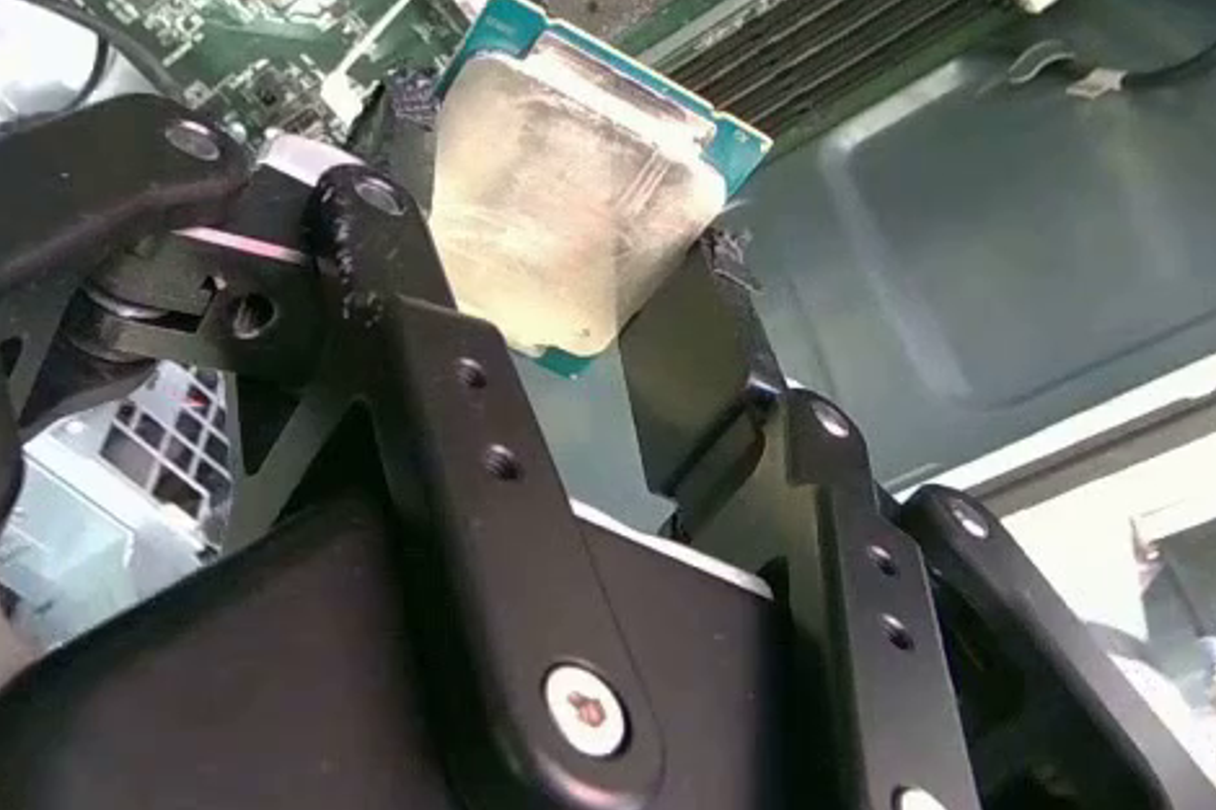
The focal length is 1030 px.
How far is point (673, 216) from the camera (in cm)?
14.5
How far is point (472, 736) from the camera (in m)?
0.061
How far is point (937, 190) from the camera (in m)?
0.284
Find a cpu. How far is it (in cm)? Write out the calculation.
Location: (578, 210)
Opposite edges: (432, 122), (680, 263)
Span in pixels = sqrt((680 - 432)**2 + (263 - 122)**2) = 285 px
Physical span ~ 4.2 cm
Distance from the camera = focal length * physical span / span in pixels = 1030 * 4.2 / 285 = 15.2 cm
